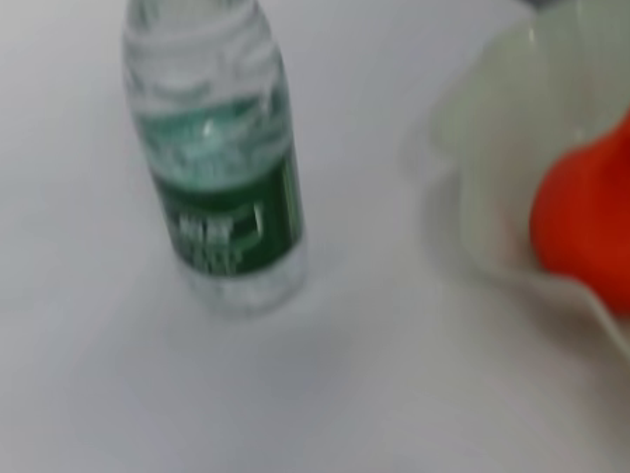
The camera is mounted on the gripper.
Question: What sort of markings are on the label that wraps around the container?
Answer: Pale, blurry lettering

Question: Can you see whether the bottle near [215, 152] or the fruit plate near [486, 141] is farther from the camera? Reply in plain English.
Answer: Of the bottle near [215, 152] and the fruit plate near [486, 141], the one sitting further away is the fruit plate.

Question: Please identify which of the spot at [573, 374] and the spot at [448, 27] is nearest the camera. Reply in plain English.
Answer: Checking the spot at [573, 374] against the spot at [448, 27], the one with less depth is the spot at [573, 374].

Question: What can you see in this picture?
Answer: A clear bottle with a green label and a pale bowl-like container holding something red, on a whitish surface.

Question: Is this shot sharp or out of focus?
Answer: Out of focus and blurry

